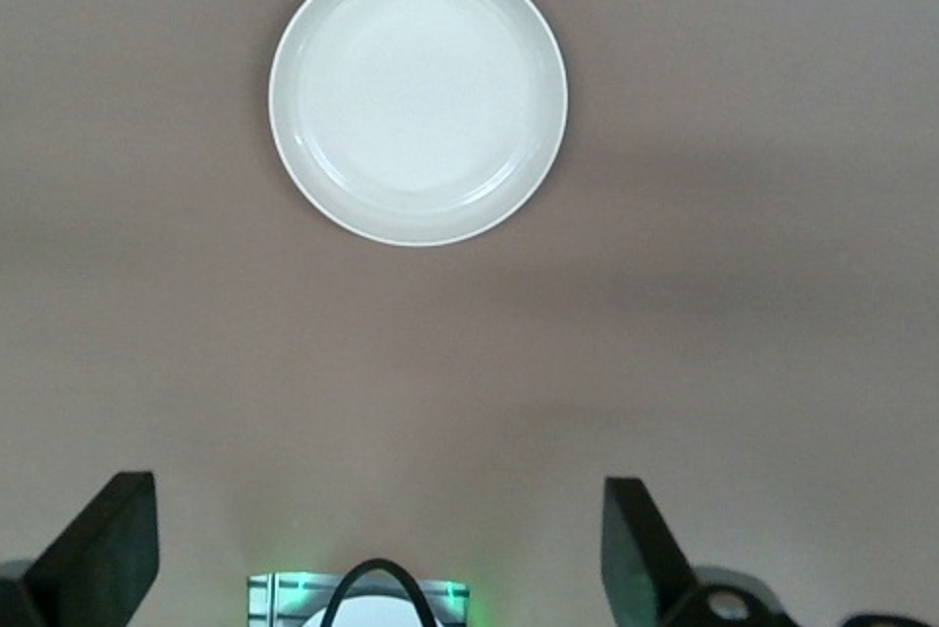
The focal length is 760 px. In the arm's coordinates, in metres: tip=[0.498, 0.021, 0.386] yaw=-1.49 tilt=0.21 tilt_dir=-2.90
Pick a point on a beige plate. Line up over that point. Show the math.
Beige plate: at (421, 101)
Spot straight below the gripper: (396, 128)
Offset right in the image ≈ 0.018 m
Offset up in the image ≈ 0.019 m
Image right, in the arm's axes = (cos(yaw), sin(yaw)) = (cos(-1.49), sin(-1.49)) = (0.081, -0.997)
Image up, in the arm's axes = (-sin(yaw), cos(yaw)) = (0.997, 0.081)
Move = offset right × image right + offset up × image up = 0.018 × (0.081, -0.997) + 0.019 × (0.997, 0.081) = (0.020, -0.016) m
Target = tip + move = (0.498, 0.021) + (0.020, -0.016) = (0.518, 0.005) m
Distance to move = √(0.020² + (-0.016)²) = 0.026 m
Already lined up (within 0.02 m)? 0.026 ≥ 0.02, so no
